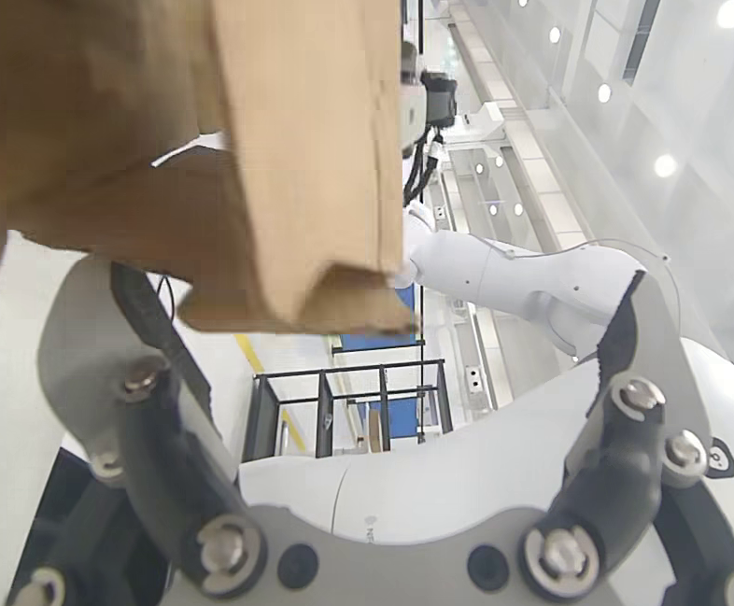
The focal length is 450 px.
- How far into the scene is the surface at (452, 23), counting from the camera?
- 6.442 m.
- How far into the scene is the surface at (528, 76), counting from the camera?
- 6.178 m.
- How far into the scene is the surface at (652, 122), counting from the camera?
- 4.403 m.
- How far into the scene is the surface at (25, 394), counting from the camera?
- 0.300 m.
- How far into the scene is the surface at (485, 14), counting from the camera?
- 6.497 m.
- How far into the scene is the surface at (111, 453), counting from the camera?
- 0.082 m.
